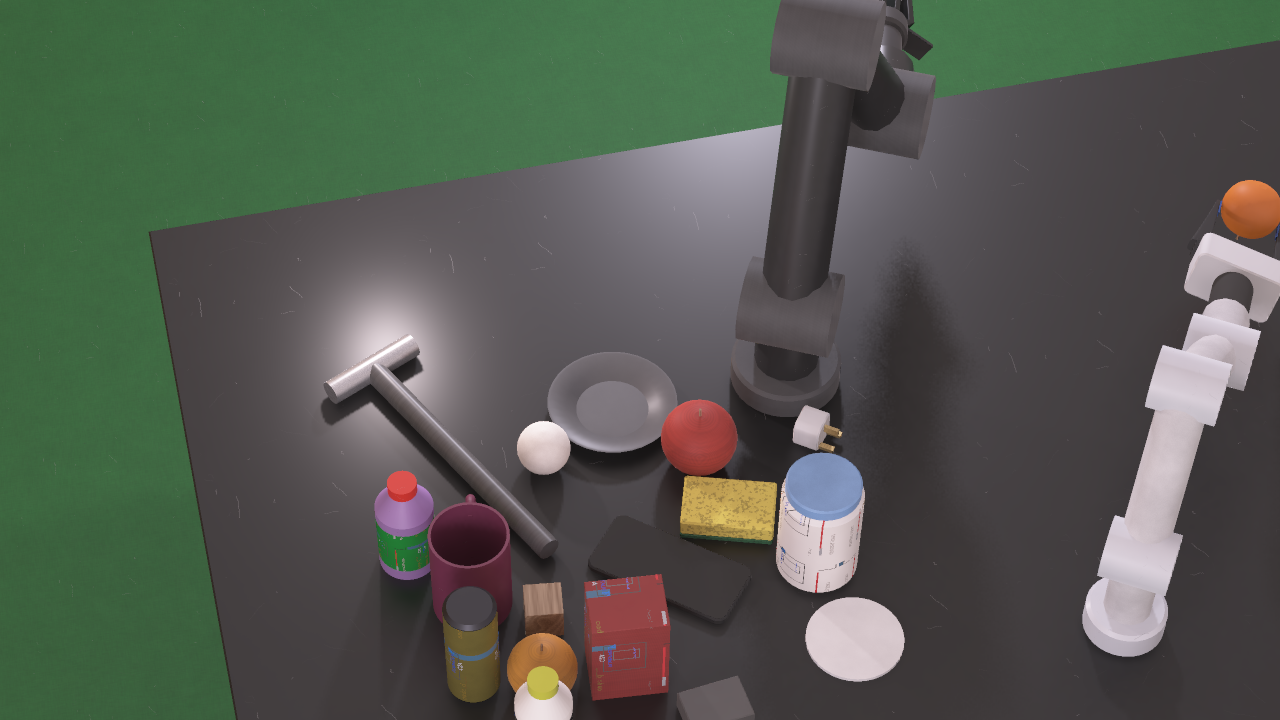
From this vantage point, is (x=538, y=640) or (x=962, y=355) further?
(x=962, y=355)

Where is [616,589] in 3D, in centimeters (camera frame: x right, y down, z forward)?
(-2.3, 22.4, 268.6)

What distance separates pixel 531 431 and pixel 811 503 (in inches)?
13.18

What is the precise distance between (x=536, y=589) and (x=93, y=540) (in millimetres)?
1051

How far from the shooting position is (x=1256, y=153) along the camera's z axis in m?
3.245

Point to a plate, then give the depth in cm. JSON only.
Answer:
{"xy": [611, 401], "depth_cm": 298.7}

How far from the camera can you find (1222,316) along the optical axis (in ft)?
9.139

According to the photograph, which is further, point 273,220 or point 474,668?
point 273,220

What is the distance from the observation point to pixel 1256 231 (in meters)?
3.013

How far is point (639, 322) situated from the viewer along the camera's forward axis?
306.6 centimetres

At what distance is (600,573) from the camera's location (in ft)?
9.315

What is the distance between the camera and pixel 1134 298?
309.6 centimetres

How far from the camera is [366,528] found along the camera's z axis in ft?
9.443

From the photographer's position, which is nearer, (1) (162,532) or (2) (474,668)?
(2) (474,668)

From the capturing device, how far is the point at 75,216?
157.81 inches

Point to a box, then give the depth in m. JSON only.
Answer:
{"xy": [627, 637], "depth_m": 2.666}

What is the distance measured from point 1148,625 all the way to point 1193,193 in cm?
64.8

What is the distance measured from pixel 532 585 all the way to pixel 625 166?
636mm

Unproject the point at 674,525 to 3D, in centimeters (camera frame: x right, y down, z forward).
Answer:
(3.6, 17.4, 288.5)
